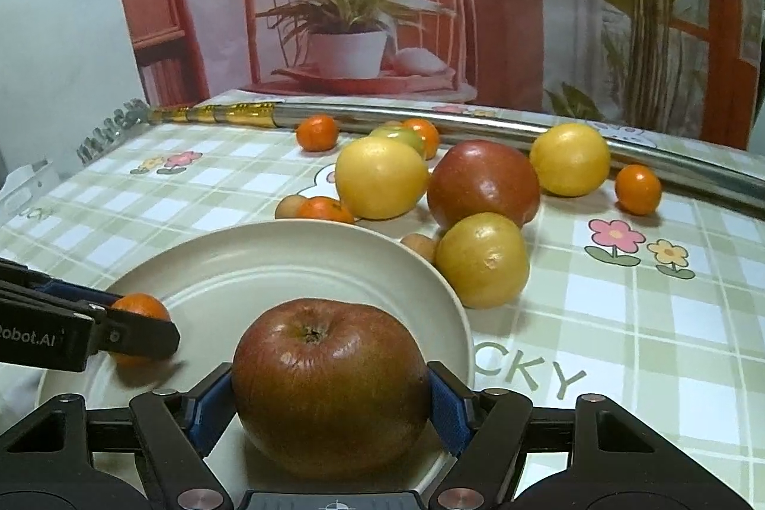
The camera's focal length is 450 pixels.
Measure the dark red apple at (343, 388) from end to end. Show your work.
Real span ≈ 5.6 cm
Endpoints: (232, 388), (428, 388)
Span in the image = 428 - 232 = 196 px
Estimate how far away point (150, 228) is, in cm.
33.9
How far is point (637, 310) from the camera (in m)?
0.203
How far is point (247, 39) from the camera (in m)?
0.771
